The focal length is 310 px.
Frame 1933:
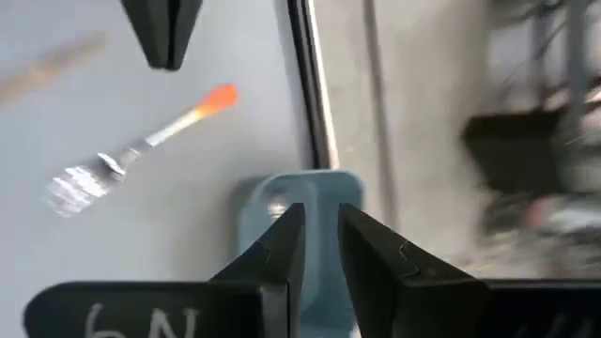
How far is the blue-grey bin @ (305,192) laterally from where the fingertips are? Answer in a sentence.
That's 0.2cm left.
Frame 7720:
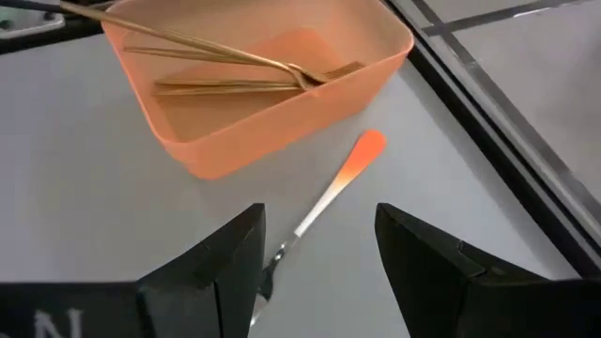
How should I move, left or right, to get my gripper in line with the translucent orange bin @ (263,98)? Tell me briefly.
The translucent orange bin @ (263,98)? left.
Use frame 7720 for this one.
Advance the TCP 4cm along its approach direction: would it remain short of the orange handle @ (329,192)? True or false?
true
